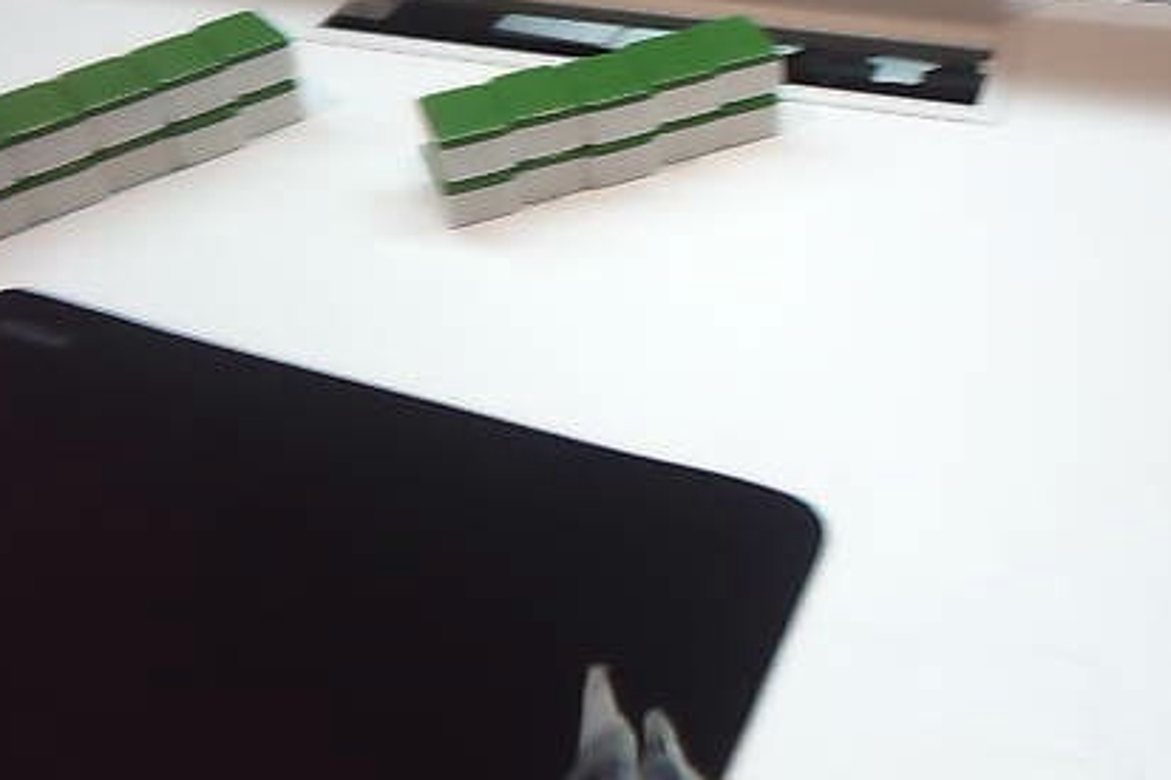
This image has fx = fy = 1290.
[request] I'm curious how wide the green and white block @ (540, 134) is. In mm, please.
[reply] 58
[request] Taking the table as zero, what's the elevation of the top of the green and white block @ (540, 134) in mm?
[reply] 44
